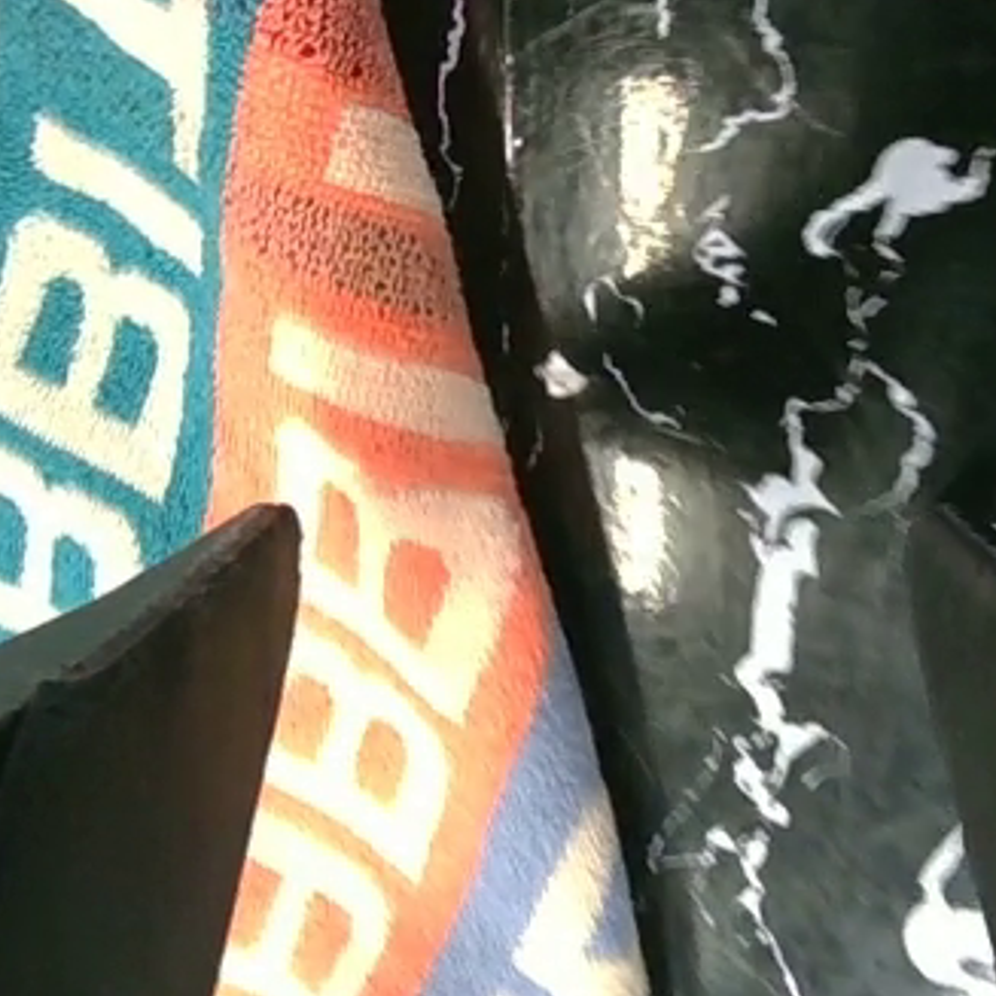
1. How far ahead of the fingertips, along the approach axis, is the pinched towel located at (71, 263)?
(A) 0.013 meters
(B) 0.026 meters
(C) 0.051 meters
(C) 0.051 meters
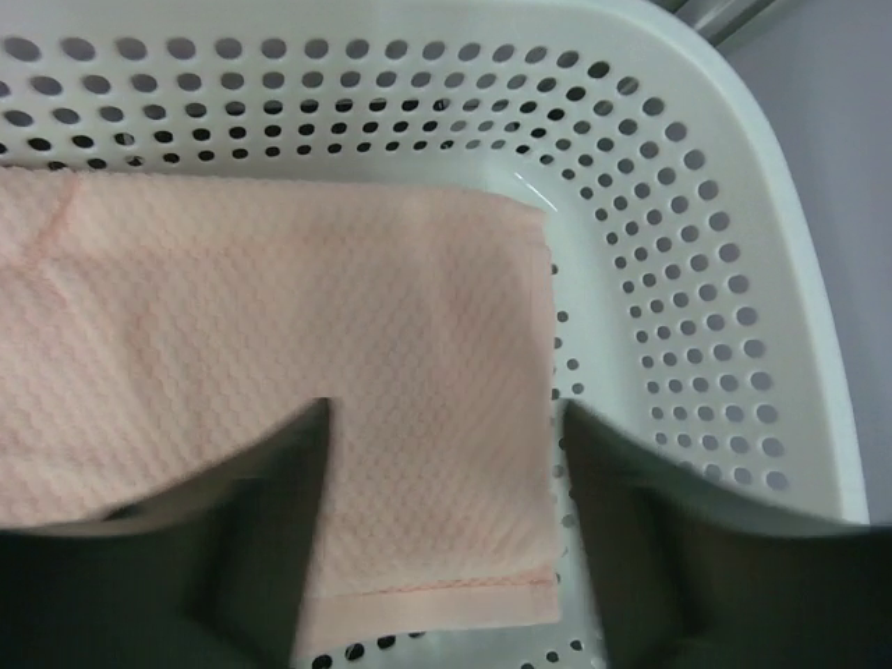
2. How far ahead of the fingertips, along the approach axis, is the pink towel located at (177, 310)?
(A) 0.019 meters
(B) 0.027 meters
(C) 0.038 meters
(C) 0.038 meters
